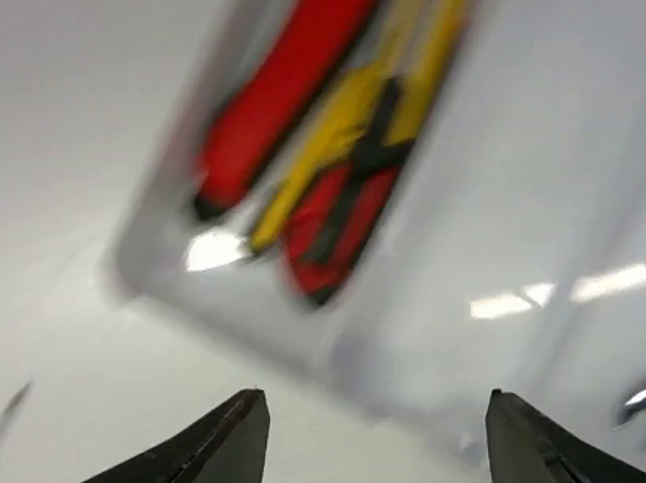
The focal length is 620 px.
Find the tray. Give the pixel, then the depth in centimeters.
567,179, 27.5 centimeters
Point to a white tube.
Not in view
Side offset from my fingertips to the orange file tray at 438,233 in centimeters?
Orange file tray not visible
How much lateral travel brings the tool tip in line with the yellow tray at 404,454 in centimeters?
Not in view
